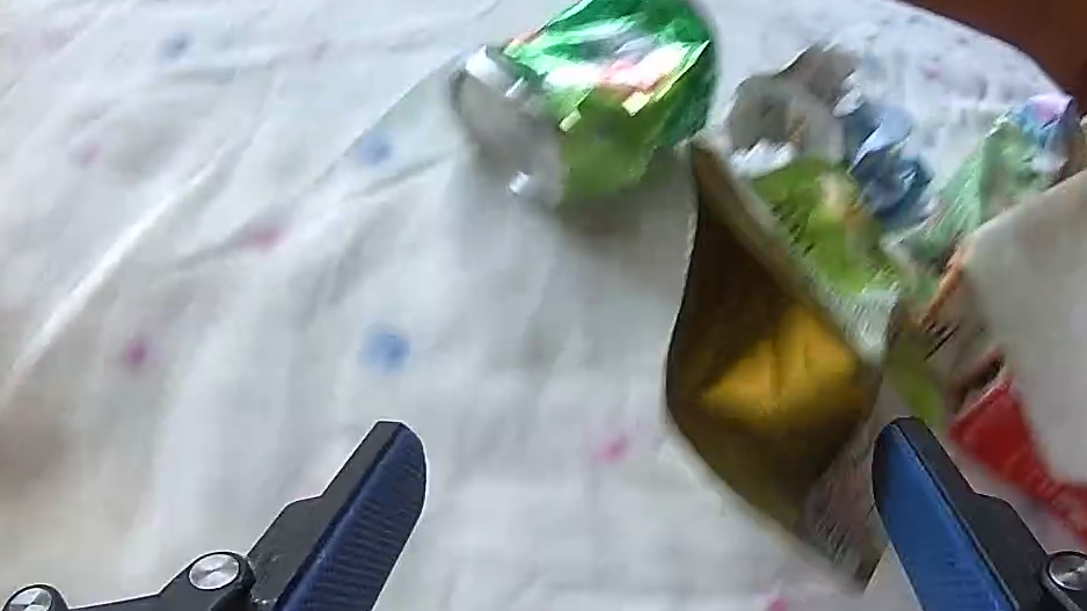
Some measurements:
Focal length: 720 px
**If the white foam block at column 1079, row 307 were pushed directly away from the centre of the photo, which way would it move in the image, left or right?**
right

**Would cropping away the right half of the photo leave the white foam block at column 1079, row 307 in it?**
no

